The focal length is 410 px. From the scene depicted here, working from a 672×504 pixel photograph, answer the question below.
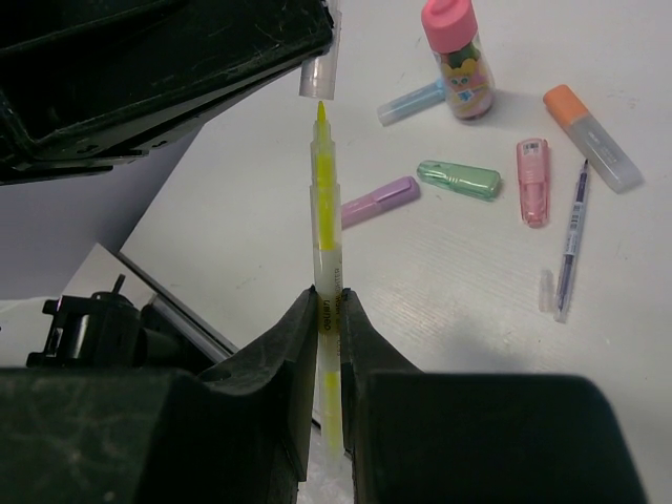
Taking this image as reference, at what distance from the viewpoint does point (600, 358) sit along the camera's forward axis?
0.971ft

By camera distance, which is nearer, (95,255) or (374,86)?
(374,86)

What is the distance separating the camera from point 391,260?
0.407 m

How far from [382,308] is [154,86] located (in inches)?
12.27

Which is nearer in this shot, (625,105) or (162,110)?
(162,110)

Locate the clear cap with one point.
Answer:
(318, 76)

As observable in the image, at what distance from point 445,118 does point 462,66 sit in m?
0.080

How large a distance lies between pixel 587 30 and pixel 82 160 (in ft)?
1.556

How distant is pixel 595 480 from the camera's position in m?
0.029

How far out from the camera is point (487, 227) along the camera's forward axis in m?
0.375

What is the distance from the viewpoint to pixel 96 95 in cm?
10.8

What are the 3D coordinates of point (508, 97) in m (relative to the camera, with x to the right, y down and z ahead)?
(0.168, -0.156, 0.420)

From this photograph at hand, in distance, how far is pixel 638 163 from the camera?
13.28 inches

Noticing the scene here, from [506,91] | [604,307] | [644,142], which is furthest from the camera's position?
[506,91]

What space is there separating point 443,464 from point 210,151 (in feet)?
2.122

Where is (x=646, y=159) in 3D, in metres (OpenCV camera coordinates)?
(0.249, -0.074, 0.336)

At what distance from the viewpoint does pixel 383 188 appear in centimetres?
43.0

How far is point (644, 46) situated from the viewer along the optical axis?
0.377 meters
